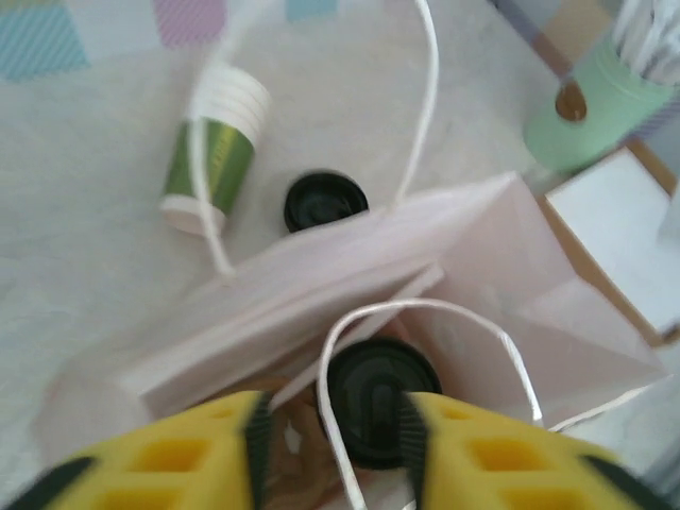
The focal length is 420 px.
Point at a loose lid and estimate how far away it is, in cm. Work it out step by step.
Location: (324, 201)
Endpoints: (284, 207), (358, 186)
Apparent size = √((358 - 284)² + (207 - 186)²) = 77 px
Actual size ≈ 8.6 cm
Distance from the camera = focal length × actual size / apparent size = 420 × 8.6 / 77 = 46.9 cm
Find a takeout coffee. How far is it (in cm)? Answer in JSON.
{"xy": [377, 398], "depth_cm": 28.1}
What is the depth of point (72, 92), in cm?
47.4
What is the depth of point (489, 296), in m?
0.252
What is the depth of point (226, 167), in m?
0.399
